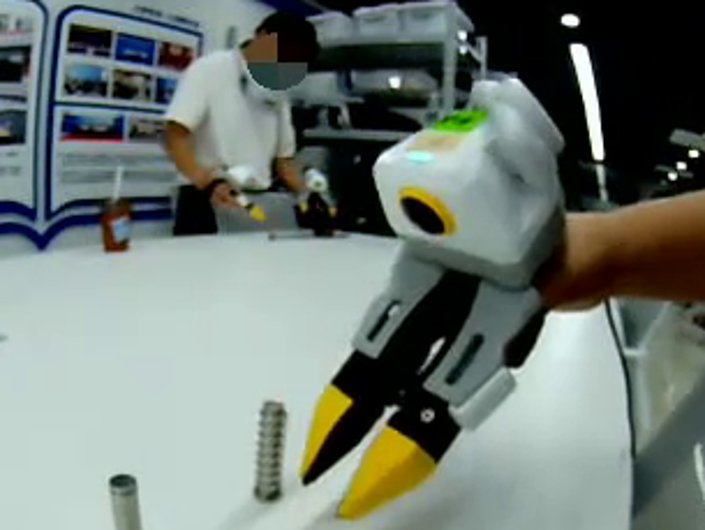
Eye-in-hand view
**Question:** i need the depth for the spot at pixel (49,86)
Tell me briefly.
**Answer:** 1.92 metres.

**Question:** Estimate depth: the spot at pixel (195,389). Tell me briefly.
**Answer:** Depth: 0.37 metres.

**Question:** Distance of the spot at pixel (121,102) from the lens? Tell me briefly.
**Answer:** Around 2.30 metres.

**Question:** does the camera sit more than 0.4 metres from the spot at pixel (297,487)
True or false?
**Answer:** False

